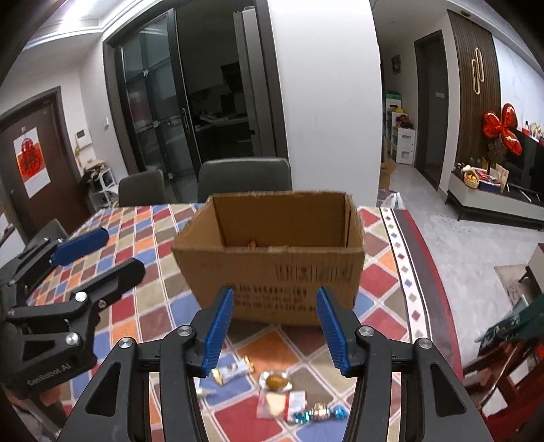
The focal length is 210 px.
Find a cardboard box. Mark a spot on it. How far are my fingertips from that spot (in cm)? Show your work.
Where the fingertips would meet: at (277, 292), depth ~ 12.9 cm
Cardboard box: at (308, 237), depth ~ 35.9 cm
Ahead = object depth - fingertip depth = 35.9 - 12.9 = 23.0 cm
Right of the fingertips ~ 5.7 cm
Down from the fingertips ~ -3.2 cm
Distance = sqrt(ahead**2 + right**2 + down**2) = sqrt(23.0**2 + 5.7**2 + (-3.2)**2) = 23.9 cm
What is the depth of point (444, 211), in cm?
165.0
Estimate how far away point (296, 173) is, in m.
1.317
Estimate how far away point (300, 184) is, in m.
1.359
